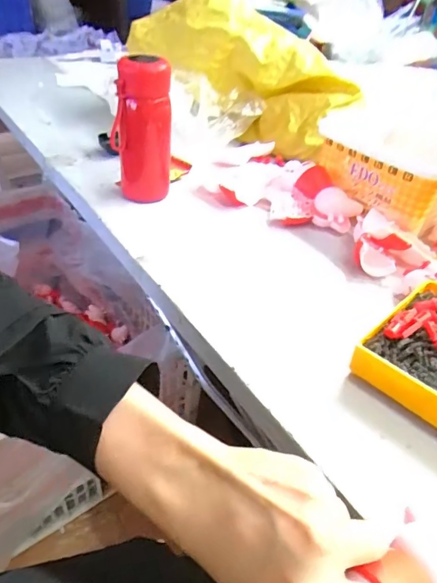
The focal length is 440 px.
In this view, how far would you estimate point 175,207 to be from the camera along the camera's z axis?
0.648 m

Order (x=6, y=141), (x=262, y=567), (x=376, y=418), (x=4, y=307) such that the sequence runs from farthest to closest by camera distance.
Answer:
(x=6, y=141)
(x=376, y=418)
(x=4, y=307)
(x=262, y=567)

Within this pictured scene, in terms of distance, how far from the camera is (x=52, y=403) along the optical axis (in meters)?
0.243

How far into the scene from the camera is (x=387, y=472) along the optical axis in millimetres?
354

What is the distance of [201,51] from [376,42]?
3.432 feet

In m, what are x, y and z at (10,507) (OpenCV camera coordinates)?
(-0.360, 0.372, 0.716)

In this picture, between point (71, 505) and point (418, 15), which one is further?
point (418, 15)

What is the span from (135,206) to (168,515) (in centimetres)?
49.4

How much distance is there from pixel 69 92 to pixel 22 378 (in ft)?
3.596

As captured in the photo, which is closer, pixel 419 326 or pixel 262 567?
pixel 262 567

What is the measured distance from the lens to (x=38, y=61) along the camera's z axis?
129.9 centimetres

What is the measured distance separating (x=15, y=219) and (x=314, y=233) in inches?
45.50

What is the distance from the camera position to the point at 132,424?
0.237m

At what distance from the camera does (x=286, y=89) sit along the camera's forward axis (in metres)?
0.786

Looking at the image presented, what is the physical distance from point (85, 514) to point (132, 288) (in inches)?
22.15

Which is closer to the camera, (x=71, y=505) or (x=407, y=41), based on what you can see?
(x=71, y=505)

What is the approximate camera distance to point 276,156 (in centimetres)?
79.3

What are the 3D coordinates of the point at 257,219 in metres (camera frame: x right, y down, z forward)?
(0.054, -0.101, 0.631)

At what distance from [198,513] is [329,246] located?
0.442 meters

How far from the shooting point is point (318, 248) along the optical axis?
1.898ft

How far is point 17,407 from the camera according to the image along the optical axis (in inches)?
9.93

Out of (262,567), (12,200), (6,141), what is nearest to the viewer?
(262,567)

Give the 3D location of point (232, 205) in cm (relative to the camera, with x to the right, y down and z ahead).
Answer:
(2.0, -12.5, 65.0)
